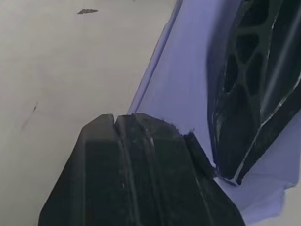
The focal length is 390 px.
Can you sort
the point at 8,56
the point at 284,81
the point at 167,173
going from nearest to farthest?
1. the point at 167,173
2. the point at 284,81
3. the point at 8,56

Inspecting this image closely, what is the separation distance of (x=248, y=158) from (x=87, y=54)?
0.064 meters

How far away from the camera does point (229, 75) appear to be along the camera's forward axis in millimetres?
106

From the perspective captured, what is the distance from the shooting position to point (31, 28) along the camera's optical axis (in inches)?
5.33

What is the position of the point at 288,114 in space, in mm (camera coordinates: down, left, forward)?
(0, -32, 95)

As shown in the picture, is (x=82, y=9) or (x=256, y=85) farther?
(x=82, y=9)

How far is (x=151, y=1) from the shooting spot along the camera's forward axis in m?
0.147

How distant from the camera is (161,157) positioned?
0.071m

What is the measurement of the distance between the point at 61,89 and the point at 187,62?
40 millimetres

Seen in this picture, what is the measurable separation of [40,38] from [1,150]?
46mm

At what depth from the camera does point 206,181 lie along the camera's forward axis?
0.072m

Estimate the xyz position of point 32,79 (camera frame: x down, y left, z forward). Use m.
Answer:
(-0.011, 0.038, 0.122)

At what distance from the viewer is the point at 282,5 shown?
96mm

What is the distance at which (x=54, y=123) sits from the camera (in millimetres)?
112

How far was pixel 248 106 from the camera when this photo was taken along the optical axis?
96 mm

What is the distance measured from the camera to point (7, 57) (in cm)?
12.7

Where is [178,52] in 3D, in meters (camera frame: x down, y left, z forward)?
(-0.019, -0.009, 0.124)

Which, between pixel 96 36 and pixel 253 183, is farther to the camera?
pixel 96 36

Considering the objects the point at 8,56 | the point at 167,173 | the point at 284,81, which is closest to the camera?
the point at 167,173

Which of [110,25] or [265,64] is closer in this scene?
[265,64]

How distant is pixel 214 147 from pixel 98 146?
0.040 meters

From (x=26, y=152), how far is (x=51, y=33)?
4.9 centimetres
